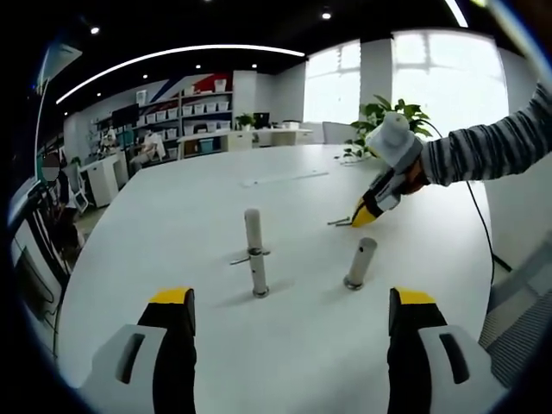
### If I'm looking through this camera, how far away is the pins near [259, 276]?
6.8 in

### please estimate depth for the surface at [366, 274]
8.6 in

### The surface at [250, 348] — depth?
5.2 in

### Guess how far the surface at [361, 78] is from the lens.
91.7 in

